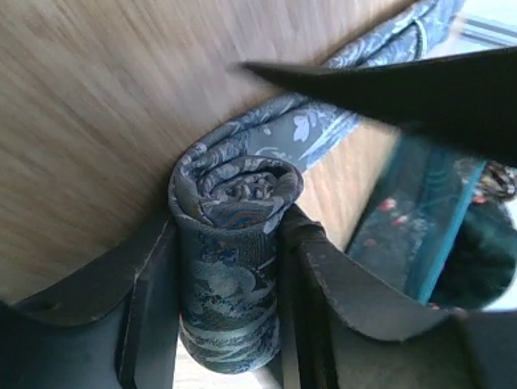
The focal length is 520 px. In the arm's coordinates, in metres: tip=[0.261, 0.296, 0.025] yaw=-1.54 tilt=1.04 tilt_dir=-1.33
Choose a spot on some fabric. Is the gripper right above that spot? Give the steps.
Fabric: at (233, 183)
Spot straight below the gripper: (185, 193)
Error right in the picture: about 0.000 m
Error up in the picture: about 0.012 m
Picture right, in the arm's axes = (cos(yaw), sin(yaw)) = (cos(-1.54), sin(-1.54)) = (0.031, -1.000)
Picture up, in the arm's axes = (-sin(yaw), cos(yaw)) = (1.000, 0.031)
Move = error right * picture right + error up * picture up = 0.000 * (0.031, -1.000) + 0.012 * (1.000, 0.031) = (0.012, 0.000) m
Goal = tip + move = (0.261, 0.296) + (0.012, 0.000) = (0.273, 0.296) m
Length of the move = sqrt(0.012^2 + 0.000^2) = 0.012 m
Lined up (within 0.02 m)? 0.012 < 0.02, so yes
